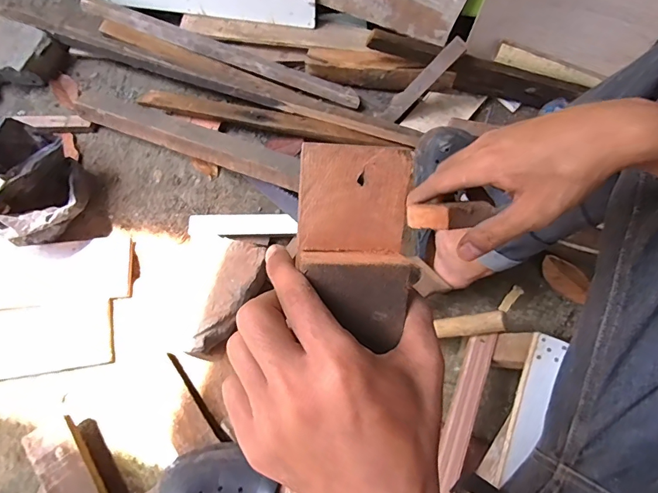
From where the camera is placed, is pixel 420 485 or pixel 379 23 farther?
pixel 379 23

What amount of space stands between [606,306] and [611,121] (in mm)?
205

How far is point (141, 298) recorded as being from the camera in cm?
76.6

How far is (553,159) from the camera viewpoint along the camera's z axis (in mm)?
282

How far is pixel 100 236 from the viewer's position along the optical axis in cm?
78.6

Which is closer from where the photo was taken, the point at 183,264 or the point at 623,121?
the point at 623,121

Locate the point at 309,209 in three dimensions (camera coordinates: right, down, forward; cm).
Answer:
(-1.1, -2.1, 23.7)

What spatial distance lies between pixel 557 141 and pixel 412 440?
0.686 feet

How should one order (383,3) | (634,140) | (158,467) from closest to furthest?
(634,140) < (158,467) < (383,3)

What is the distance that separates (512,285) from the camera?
809mm

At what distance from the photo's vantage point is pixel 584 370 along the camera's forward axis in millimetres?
409

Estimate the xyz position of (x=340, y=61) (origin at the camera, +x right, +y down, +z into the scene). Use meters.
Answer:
(0.020, -0.361, 0.828)

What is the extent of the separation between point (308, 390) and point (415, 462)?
0.199 feet

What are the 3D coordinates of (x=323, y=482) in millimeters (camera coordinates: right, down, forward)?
(-3, 108, 199)

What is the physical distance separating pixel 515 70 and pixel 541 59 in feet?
0.240

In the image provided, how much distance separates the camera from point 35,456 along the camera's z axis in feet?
2.040

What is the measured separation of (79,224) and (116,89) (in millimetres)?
305

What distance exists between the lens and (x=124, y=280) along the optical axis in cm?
76.6

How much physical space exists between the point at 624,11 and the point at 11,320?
1.234 m

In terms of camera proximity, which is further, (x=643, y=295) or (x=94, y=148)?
(x=94, y=148)

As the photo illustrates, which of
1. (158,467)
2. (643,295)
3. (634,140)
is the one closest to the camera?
(634,140)

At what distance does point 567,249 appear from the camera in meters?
0.783

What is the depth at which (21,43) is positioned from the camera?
81.1 centimetres
